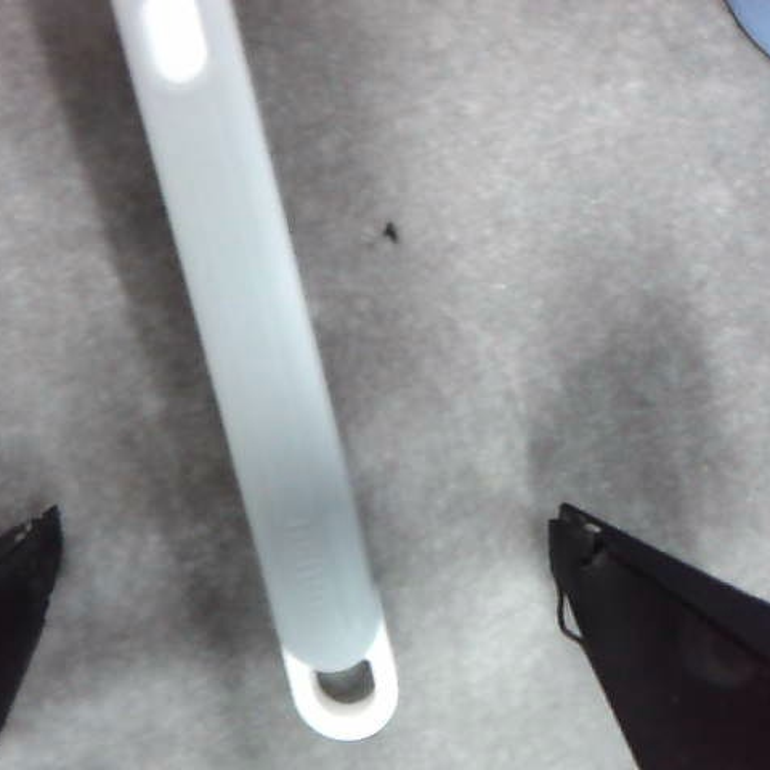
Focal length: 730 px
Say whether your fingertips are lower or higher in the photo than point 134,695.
Higher.

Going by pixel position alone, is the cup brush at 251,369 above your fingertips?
Yes.

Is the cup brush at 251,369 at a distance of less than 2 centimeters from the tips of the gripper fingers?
No.

